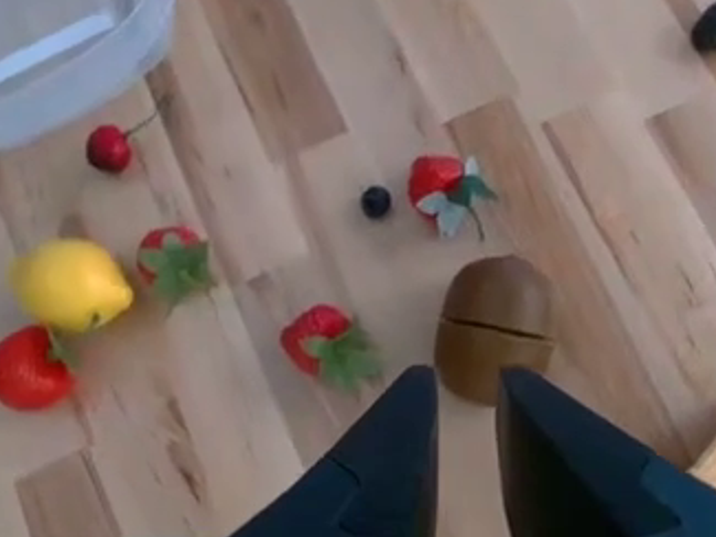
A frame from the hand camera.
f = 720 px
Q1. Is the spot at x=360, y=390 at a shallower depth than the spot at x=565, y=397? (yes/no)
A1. No.

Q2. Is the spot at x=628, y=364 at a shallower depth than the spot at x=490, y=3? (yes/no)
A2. Yes.

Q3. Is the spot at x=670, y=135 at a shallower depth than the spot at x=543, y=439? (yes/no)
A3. No.

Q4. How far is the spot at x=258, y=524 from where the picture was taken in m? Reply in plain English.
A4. The distance between the lens and the spot at x=258, y=524 is 0.062 meters.

